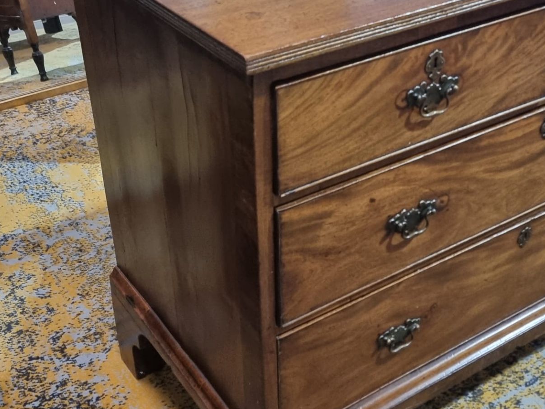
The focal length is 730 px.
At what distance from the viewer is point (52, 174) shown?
7.71 ft

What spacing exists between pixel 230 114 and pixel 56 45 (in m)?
2.45

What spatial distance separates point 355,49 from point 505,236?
1.87ft

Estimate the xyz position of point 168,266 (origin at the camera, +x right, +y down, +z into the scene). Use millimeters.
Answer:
(-186, 111, 1321)

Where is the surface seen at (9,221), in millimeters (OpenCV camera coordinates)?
(-761, 46, 2138)

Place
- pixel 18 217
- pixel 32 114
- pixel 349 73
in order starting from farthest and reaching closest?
pixel 32 114 → pixel 18 217 → pixel 349 73

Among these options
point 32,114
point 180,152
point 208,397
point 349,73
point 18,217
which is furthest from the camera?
point 32,114

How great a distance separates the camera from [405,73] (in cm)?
96

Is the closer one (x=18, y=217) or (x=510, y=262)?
(x=510, y=262)

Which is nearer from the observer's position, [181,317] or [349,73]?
[349,73]

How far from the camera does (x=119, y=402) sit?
1572mm

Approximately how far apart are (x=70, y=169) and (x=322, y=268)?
4.93 ft

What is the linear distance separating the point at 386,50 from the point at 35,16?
220 centimetres

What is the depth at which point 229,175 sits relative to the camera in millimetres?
977

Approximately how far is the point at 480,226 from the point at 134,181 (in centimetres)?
61

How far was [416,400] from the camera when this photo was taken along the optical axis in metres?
1.33

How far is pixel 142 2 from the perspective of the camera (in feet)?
3.22

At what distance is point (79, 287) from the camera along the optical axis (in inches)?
74.1

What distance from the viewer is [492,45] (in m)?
1.02

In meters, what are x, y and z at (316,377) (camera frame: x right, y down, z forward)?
(0.07, 0.27, 1.18)

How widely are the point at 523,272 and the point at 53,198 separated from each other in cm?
142

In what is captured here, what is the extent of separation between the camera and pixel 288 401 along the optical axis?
117cm
